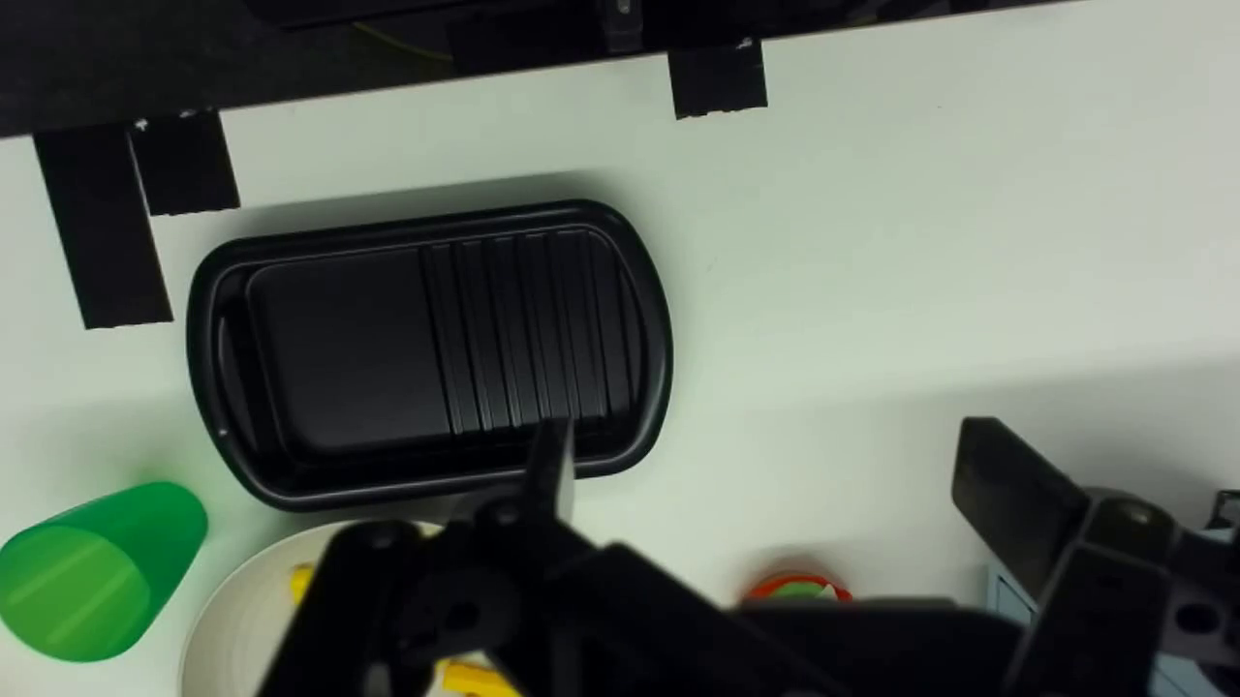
Input: Would the green cup have to move leftward in the picture to reach its centre? Answer in JSON.
Output: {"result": "no"}
Input: If only the right half of the picture were blacked out, would the green cup be mostly blacked out too? Answer in JSON.
Output: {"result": "no"}
